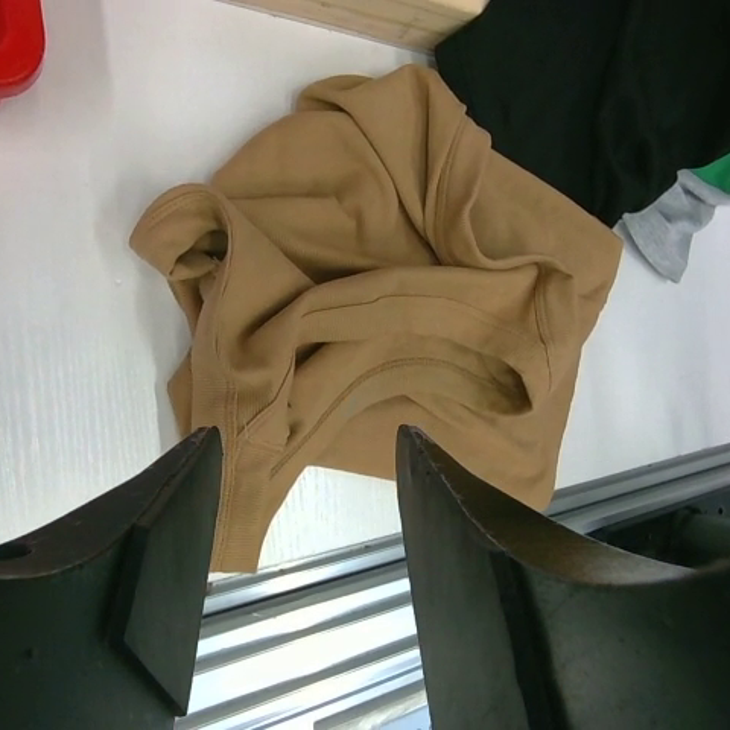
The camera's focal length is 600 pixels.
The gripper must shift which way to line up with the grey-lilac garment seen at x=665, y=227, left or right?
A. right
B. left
A
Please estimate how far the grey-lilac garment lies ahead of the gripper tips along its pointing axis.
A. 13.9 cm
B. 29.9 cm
B
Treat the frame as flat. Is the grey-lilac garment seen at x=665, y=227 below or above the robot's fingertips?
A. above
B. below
A
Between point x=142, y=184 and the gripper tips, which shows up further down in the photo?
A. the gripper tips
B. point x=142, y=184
A
